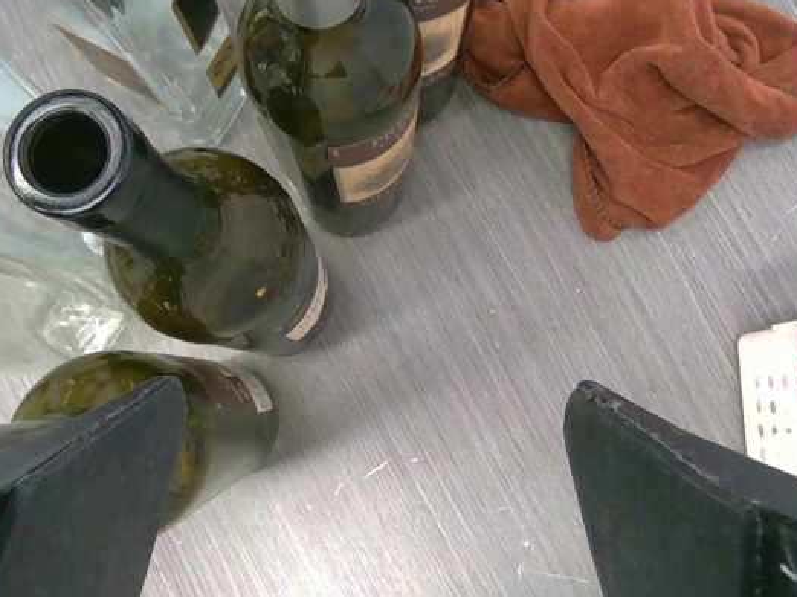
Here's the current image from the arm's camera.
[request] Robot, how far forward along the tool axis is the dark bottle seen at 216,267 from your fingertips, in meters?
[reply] about 0.075 meters
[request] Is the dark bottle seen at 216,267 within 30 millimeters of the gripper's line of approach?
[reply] no
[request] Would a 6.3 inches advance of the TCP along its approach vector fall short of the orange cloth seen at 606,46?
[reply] yes
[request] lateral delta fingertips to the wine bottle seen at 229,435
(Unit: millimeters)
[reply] left: 60 millimeters
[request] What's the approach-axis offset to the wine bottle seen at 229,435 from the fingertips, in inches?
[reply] about 2.2 inches
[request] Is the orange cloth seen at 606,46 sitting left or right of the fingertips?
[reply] right
